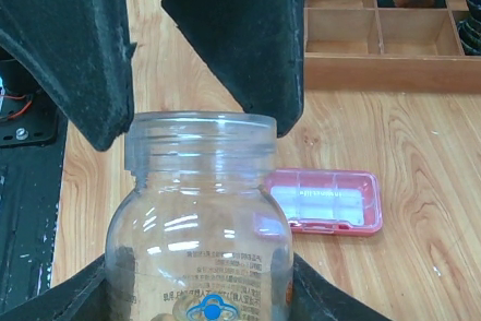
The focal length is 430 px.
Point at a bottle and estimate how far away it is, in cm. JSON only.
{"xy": [199, 240], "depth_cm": 9.5}
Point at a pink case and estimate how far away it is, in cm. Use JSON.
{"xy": [325, 202], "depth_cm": 41.1}
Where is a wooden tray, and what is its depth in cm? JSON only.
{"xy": [415, 57], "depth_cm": 45.7}
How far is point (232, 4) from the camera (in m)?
0.139
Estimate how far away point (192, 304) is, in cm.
9.5
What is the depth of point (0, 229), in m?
0.425
